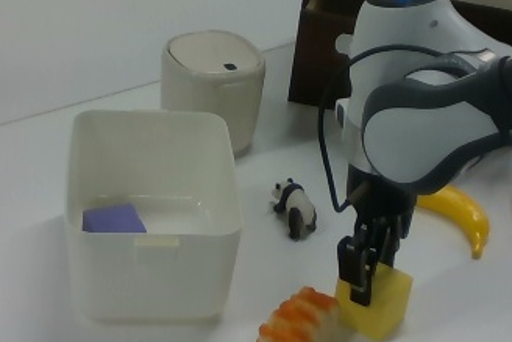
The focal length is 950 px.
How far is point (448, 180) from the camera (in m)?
0.785
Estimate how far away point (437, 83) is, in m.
0.772
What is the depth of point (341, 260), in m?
0.980
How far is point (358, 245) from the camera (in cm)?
97.0
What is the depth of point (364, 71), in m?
0.886
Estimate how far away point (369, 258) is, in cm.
100.2
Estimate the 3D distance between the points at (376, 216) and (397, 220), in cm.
5.2
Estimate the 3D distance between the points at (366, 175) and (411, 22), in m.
0.177
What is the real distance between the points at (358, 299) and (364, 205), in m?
0.122
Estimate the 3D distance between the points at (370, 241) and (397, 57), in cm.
21.6
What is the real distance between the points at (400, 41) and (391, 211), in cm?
19.2
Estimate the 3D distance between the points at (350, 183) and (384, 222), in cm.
6.1
